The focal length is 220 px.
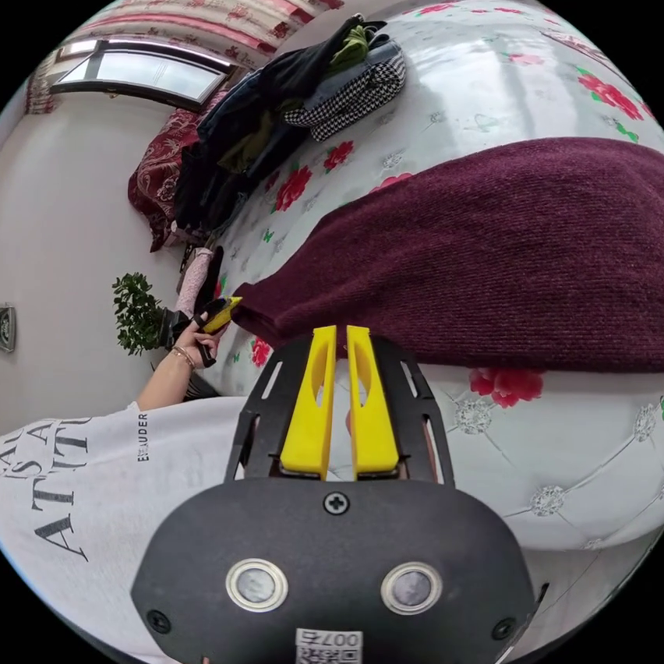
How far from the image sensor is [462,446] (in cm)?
15.3

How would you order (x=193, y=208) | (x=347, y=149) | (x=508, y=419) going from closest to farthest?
(x=508, y=419)
(x=347, y=149)
(x=193, y=208)

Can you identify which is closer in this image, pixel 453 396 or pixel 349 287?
pixel 453 396

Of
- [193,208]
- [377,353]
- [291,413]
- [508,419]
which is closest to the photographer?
[291,413]

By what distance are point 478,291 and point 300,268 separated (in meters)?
0.239

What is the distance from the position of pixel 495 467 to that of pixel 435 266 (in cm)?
18.0

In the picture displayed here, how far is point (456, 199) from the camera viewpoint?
0.542 ft

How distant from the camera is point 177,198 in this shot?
581 mm

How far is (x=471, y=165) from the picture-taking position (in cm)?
15.4

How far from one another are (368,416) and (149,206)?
1522 millimetres

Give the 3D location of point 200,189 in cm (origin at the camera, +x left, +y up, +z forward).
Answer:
(44.4, 48.6, 57.6)

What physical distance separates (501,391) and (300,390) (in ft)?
0.531

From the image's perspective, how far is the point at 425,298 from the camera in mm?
186

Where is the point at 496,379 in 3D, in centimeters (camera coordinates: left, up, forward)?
(-13.3, -3.8, 14.7)

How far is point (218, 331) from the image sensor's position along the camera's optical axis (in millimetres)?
436

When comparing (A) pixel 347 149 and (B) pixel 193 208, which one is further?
(B) pixel 193 208

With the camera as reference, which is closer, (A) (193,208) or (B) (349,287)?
(B) (349,287)

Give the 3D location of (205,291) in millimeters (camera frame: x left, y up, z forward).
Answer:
(431, 141, 668)

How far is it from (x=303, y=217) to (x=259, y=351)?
265 mm

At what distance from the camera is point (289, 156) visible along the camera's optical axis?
0.485 metres

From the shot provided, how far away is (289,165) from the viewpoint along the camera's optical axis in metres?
0.471

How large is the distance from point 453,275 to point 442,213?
6.4 centimetres

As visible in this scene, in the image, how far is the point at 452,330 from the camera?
164 millimetres
